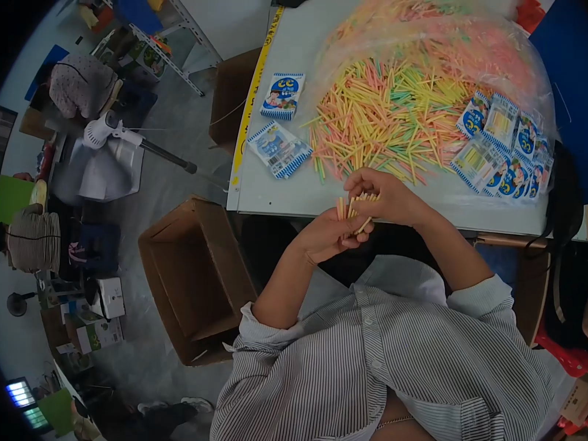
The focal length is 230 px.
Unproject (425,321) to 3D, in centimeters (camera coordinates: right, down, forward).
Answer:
(17.5, 13.8, 24.6)

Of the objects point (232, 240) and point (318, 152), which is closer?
point (318, 152)

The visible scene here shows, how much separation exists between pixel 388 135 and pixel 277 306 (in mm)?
334

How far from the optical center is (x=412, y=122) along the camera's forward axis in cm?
34.4

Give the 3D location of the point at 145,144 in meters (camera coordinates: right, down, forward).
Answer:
(-0.442, -0.226, 0.533)

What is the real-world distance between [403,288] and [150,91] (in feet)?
6.78

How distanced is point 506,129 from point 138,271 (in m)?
1.88

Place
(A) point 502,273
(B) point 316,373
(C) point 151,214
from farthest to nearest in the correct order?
(C) point 151,214, (A) point 502,273, (B) point 316,373

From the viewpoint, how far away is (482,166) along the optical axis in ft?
1.00

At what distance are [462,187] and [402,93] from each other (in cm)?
21.2

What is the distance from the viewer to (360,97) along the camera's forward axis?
362mm

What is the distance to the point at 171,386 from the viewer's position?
1.15 m

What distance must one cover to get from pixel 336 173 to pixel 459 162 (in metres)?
0.24

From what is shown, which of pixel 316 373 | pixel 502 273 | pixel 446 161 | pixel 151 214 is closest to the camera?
pixel 316 373

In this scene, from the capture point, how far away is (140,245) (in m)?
0.69

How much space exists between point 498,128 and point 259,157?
18.74 inches

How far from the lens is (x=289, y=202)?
0.40 m

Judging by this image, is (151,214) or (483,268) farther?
(151,214)

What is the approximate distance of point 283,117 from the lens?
398mm

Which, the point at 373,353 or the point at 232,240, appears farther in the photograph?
the point at 232,240

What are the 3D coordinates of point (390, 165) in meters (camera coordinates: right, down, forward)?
(0.167, -0.098, 0.362)

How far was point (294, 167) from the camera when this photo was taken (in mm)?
391

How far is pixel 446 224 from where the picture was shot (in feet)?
0.76
